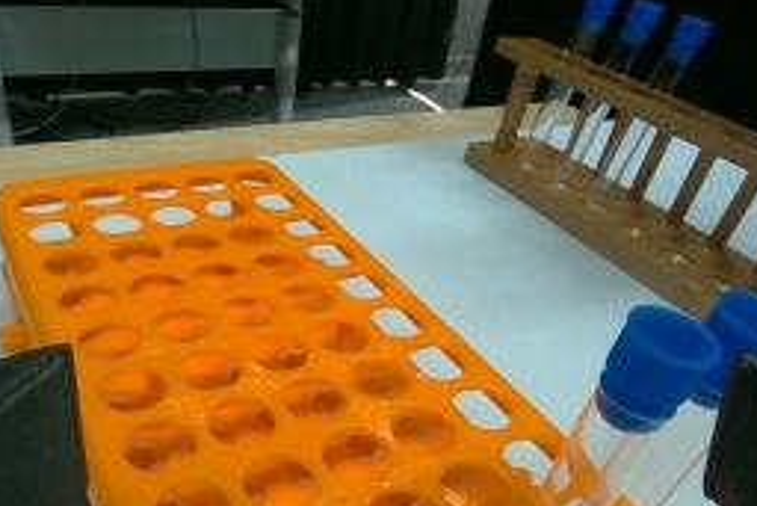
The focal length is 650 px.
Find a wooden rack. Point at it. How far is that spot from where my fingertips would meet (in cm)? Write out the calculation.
Where the fingertips would meet: at (389, 390), depth ≈ 11.4 cm
Wooden rack: at (681, 258), depth ≈ 36.5 cm
Forward = object depth − fingertip depth = 36.5 − 11.4 = 25.1 cm
Right of the fingertips ≈ 18.9 cm
Down from the fingertips ≈ -5.8 cm
Distance = √(forward² + right² + down²) = √(25.1² + 18.9² + (-5.8)²) = 32.0 cm
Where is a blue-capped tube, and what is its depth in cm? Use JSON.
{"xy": [663, 353], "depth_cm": 10.6}
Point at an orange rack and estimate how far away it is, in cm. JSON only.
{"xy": [317, 451], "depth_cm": 16.8}
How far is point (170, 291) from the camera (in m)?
0.220
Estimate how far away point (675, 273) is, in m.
0.347
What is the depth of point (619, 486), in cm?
13.3
